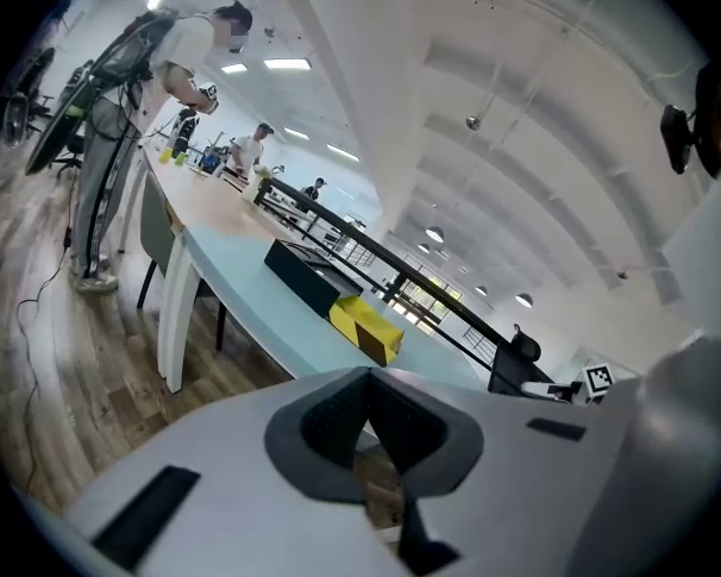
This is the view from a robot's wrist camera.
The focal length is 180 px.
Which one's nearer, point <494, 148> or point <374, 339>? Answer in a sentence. Of point <374, 339> and point <494, 148>, the one nearer the lens is point <374, 339>.
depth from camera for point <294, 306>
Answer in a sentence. Looking through the camera, point <294, 306> is about 40.2 centimeters away.
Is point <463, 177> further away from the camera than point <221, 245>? Yes
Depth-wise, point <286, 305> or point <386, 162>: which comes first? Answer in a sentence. Between point <386, 162> and point <286, 305>, the nearer to the camera turns out to be point <286, 305>.
